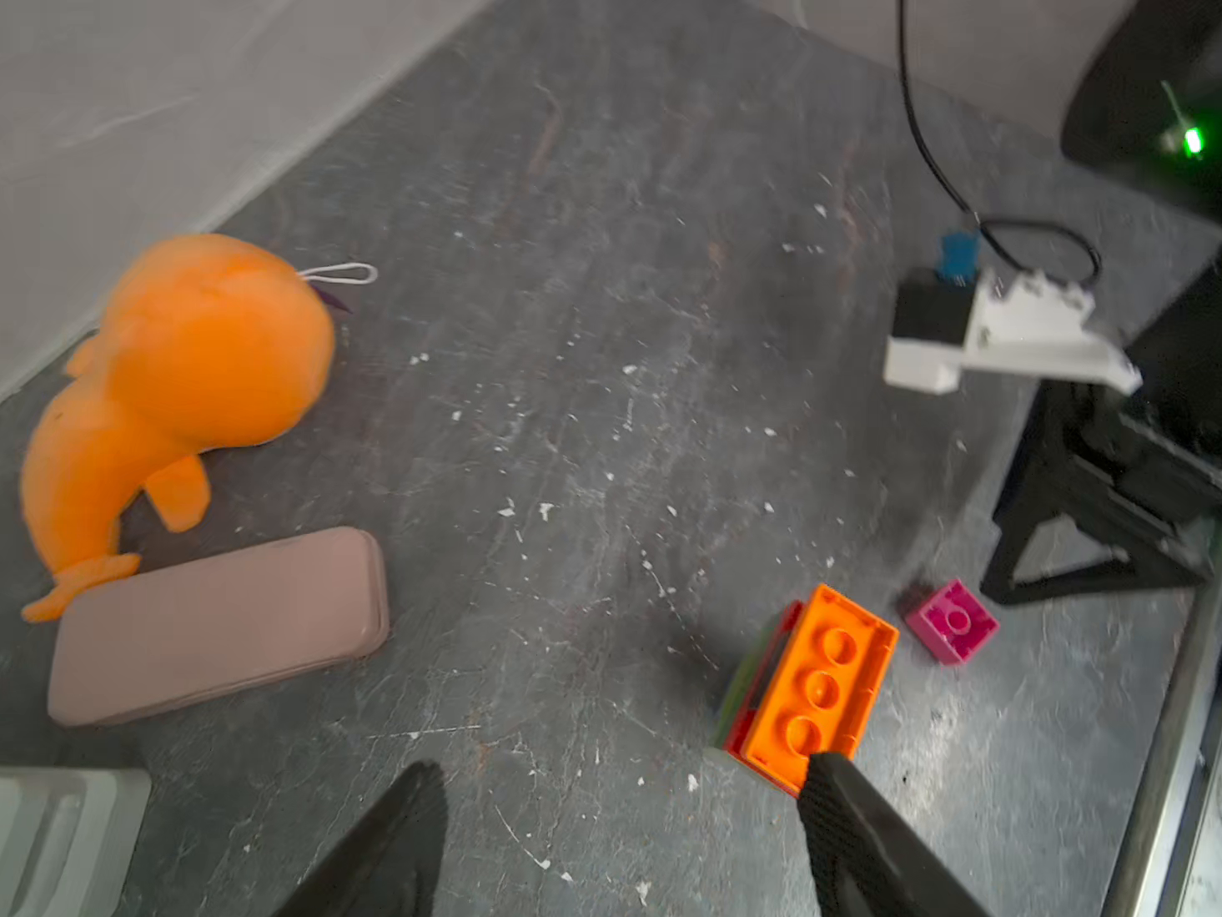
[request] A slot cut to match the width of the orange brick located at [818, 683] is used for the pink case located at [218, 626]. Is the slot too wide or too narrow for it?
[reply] Too narrow.
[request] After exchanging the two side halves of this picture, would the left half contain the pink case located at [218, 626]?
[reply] No.
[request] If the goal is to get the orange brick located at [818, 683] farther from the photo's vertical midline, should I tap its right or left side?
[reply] Left.
